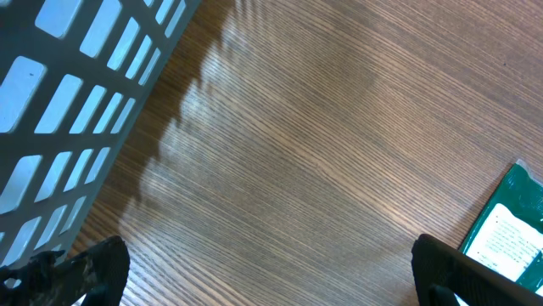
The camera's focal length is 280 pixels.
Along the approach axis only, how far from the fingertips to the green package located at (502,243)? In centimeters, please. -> 10.7 cm
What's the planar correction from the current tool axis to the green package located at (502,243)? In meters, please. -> 0.200 m right and 0.101 m down
